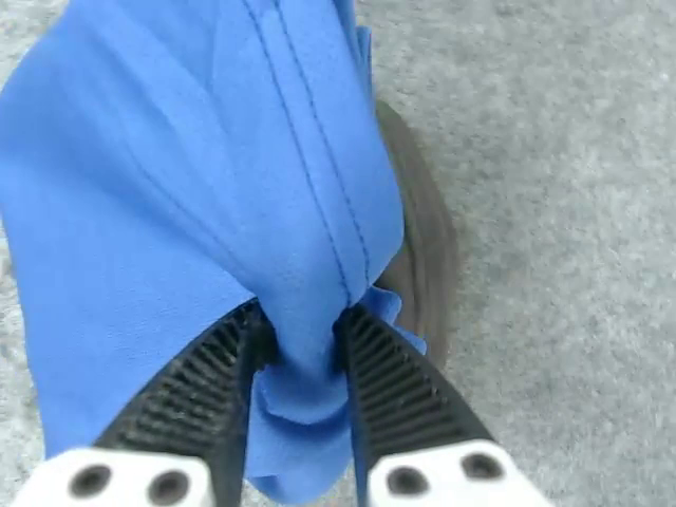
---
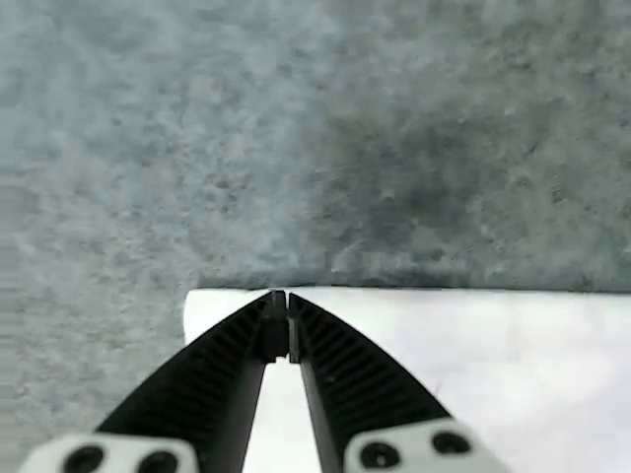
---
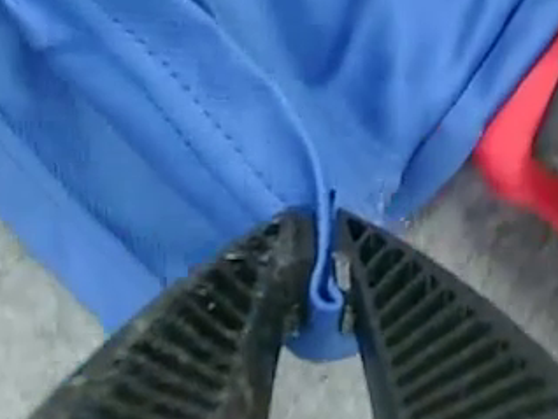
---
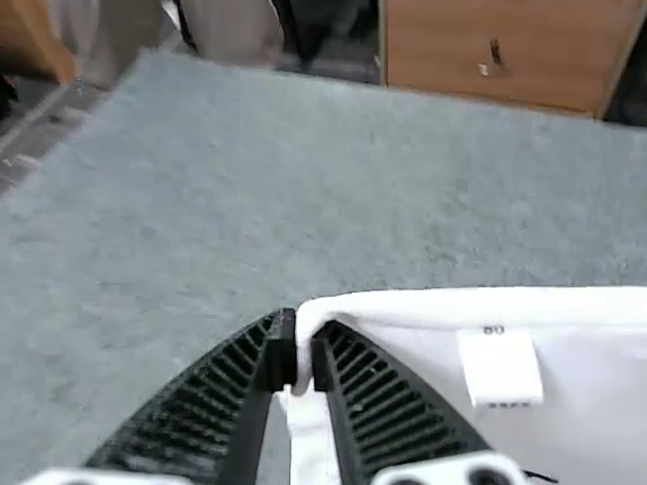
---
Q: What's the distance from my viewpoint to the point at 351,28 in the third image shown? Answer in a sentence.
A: The point at 351,28 in the third image shown appears at a camera distance of 19.2 centimeters.
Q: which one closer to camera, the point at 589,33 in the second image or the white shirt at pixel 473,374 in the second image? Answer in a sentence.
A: The point at 589,33 in the second image and the white shirt at pixel 473,374 in the second image differ in depth, and the closer of them is the point at 589,33 in the second image.
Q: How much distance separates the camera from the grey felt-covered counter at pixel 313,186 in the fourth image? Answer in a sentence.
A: The distance between the lens and the grey felt-covered counter at pixel 313,186 in the fourth image is 42.0 centimeters.
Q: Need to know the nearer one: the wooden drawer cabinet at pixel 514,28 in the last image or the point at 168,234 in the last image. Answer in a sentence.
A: Of the wooden drawer cabinet at pixel 514,28 in the last image and the point at 168,234 in the last image, the one in front from the camera's view is the point at 168,234 in the last image.
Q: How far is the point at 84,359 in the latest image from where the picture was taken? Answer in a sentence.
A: The point at 84,359 in the latest image has a depth from the camera of 36.3 centimeters.
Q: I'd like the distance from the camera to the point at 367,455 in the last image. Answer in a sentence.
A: The point at 367,455 in the last image lies at roughly 8.2 centimeters from the camera.
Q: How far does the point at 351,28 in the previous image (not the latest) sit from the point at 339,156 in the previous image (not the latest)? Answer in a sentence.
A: The 3D distance between the point at 339,156 in the previous image (not the latest) and the point at 351,28 in the previous image (not the latest) comes to 3.2 centimeters.
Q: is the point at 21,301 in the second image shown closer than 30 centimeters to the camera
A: Yes.
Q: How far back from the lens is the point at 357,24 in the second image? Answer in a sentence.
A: The point at 357,24 in the second image is at a depth of 10.2 centimeters.
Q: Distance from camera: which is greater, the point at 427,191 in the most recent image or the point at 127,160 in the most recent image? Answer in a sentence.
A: Between the point at 127,160 in the most recent image and the point at 427,191 in the most recent image, the one that lies farther from the camera is the point at 127,160 in the most recent image.
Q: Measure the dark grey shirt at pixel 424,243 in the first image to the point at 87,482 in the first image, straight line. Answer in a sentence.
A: From the dark grey shirt at pixel 424,243 in the first image to the point at 87,482 in the first image it is 20.2 centimeters.
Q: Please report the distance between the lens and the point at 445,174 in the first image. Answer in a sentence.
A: The point at 445,174 in the first image lies at roughly 25.0 centimeters from the camera.
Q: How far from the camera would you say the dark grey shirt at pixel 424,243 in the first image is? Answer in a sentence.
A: Judging by eye, the dark grey shirt at pixel 424,243 in the first image is 25.3 centimeters from the camera.
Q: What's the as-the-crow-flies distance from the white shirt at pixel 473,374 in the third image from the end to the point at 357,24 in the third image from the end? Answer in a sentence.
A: Measured in 3D, the distance from the white shirt at pixel 473,374 in the third image from the end to the point at 357,24 in the third image from the end is 12.5 centimeters.
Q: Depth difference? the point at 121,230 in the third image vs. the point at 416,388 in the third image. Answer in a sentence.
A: Along the optical axis, the point at 121,230 in the third image is offset behind the point at 416,388 in the third image by 9.0 centimeters.
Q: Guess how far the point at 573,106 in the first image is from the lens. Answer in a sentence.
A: The camera is separated from the point at 573,106 in the first image by 25.1 centimeters.
